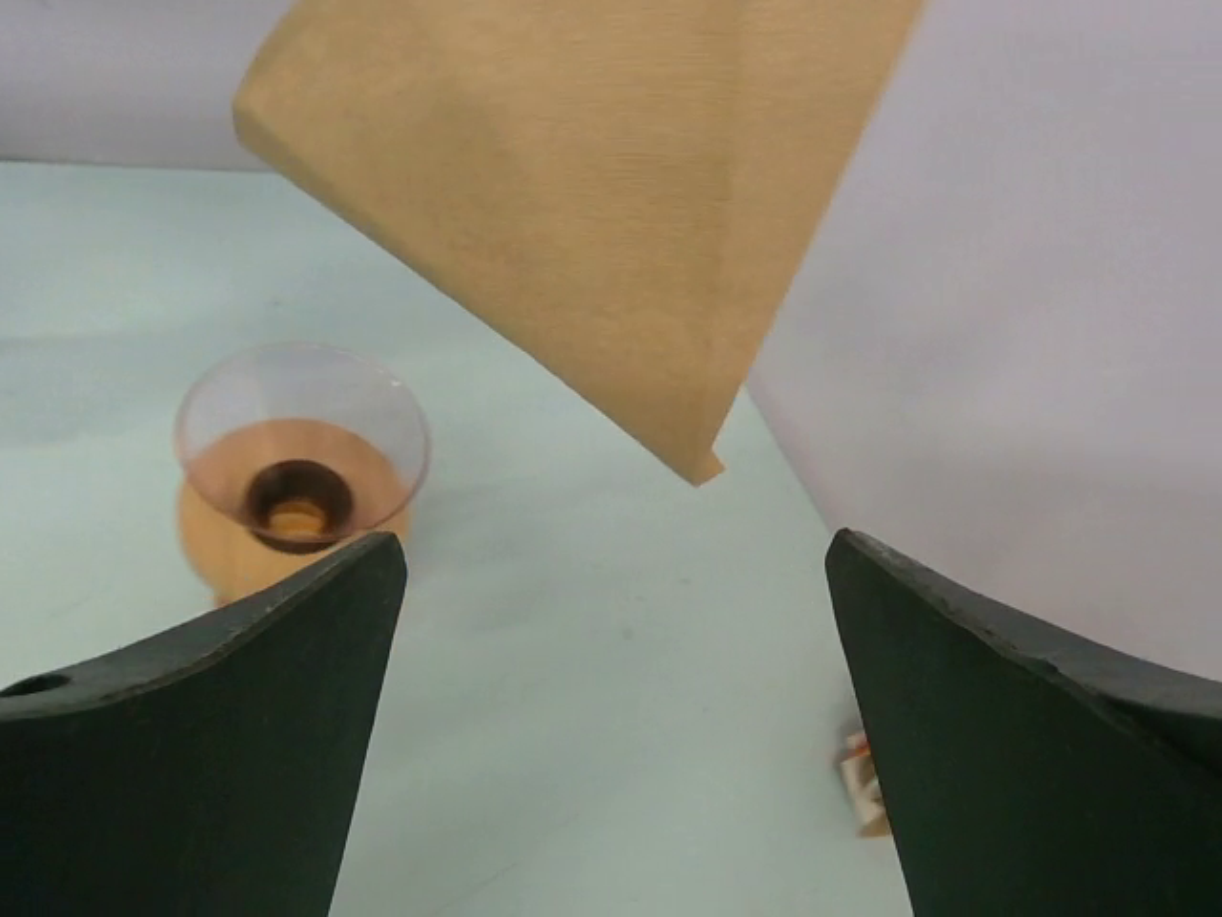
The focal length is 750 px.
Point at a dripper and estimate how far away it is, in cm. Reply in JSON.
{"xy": [300, 474], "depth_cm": 43.1}
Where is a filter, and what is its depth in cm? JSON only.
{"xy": [571, 211], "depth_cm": 14.0}
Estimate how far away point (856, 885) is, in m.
0.576
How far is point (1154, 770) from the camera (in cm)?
6.0
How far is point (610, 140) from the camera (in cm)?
13.6
